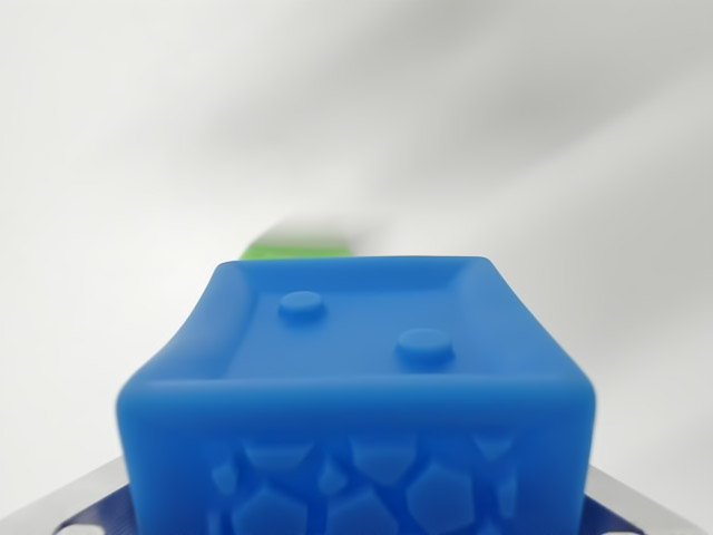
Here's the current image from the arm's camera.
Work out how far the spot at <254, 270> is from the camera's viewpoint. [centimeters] 11 centimeters
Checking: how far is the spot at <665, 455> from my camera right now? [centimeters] 33 centimeters
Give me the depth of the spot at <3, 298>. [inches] 12 inches
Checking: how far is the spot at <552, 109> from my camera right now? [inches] 11 inches
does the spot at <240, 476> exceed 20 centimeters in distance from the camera nope
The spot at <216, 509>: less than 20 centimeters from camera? yep
